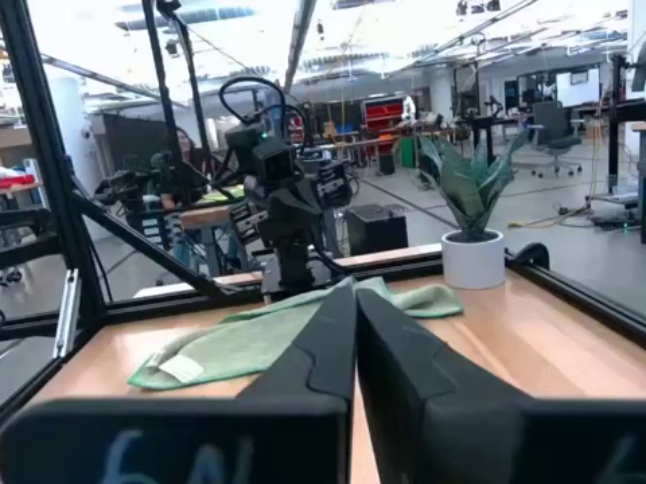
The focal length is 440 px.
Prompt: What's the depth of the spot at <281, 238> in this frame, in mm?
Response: 731 millimetres

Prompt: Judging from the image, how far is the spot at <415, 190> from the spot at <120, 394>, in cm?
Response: 479.8 centimetres

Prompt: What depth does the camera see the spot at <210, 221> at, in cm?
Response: 167.1 centimetres

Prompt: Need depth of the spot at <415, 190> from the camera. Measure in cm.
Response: 507.0 centimetres

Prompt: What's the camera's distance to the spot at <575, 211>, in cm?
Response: 408.0 centimetres

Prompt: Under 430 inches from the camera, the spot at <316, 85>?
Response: Yes

